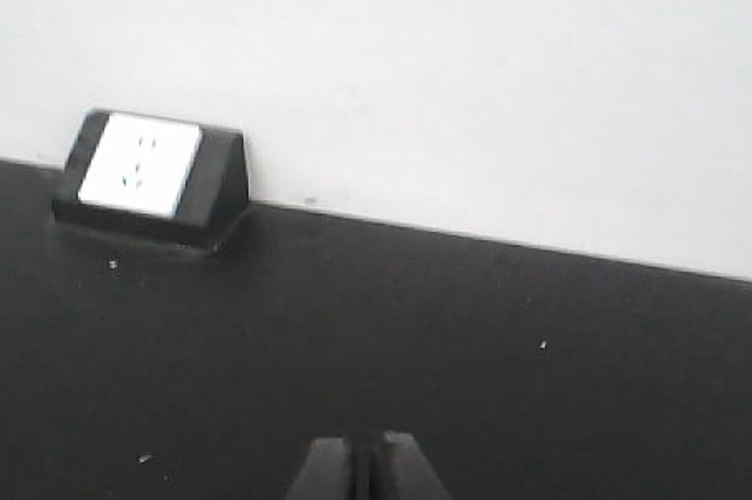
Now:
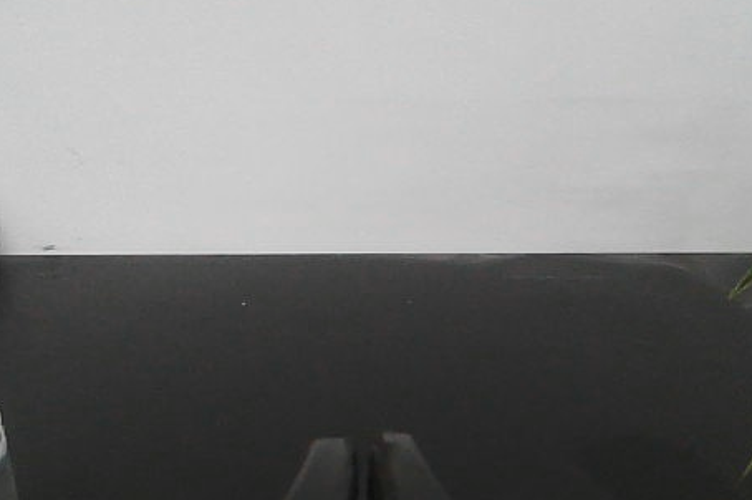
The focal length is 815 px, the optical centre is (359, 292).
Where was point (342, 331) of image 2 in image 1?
[684, 424]
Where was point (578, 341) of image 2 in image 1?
out of view
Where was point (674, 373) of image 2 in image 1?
out of view
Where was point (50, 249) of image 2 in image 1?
[311, 202]
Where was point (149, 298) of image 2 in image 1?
[426, 307]
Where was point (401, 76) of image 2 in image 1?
out of view
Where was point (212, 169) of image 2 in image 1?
[526, 135]
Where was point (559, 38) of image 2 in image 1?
out of view
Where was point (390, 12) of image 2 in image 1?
out of view
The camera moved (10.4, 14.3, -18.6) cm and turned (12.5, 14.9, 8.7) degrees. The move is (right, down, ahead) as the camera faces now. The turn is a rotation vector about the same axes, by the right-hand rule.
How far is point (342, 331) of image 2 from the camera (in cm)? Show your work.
Same point in image 1: (684, 424)
Lens distortion: small
Without the rotation = (684, 424) rotated by (-12.5, -14.9, -8.7) degrees = (496, 565)
Parallax in y = 565 − 331 = 234 px
Pixels from centre = 565 − 292 = 273 px
Depth = (focal length × move down − pixels from centre × move ahead) / parallax = (815 × 14.3 − 273 × (-18.6)) / 234 = (11654.5 − (-5077.8)) / 234 = 16732.3 / 234 = 71.5 cm
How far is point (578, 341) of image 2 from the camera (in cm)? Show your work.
Same point in image 1: out of view, so can't triangulate
Estimated depth ≈ 70.7 cm
